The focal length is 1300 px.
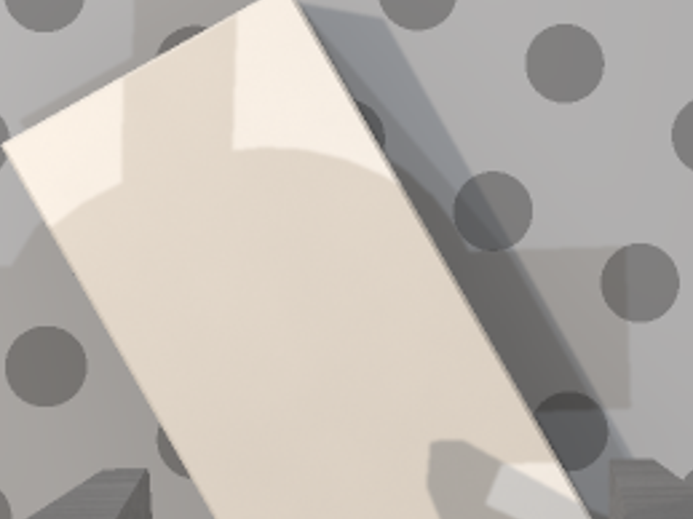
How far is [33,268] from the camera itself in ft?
0.96

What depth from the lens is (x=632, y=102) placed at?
0.942 ft

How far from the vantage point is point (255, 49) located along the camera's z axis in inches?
9.99

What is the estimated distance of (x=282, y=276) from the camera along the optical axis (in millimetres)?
258

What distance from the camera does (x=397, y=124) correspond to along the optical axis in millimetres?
289

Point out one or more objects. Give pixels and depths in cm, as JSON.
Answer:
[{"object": "box", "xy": [311, 335], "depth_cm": 25.9}]
